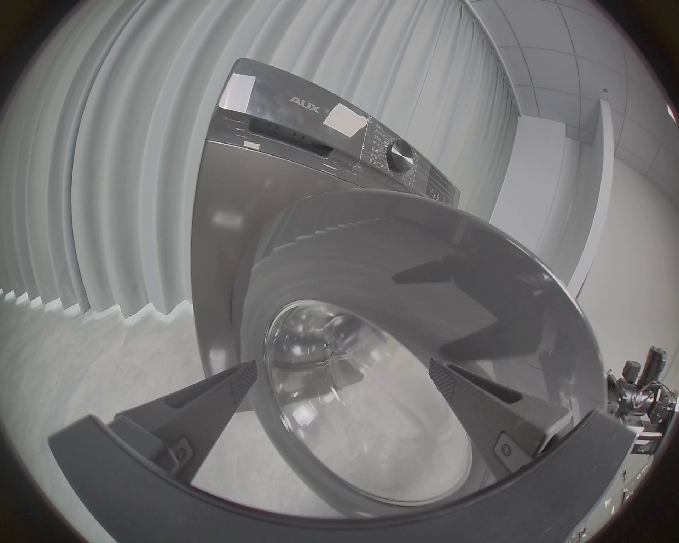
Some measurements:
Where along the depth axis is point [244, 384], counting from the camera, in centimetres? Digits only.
8.3
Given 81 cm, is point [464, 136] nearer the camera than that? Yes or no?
No
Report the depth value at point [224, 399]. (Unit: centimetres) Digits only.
6.5
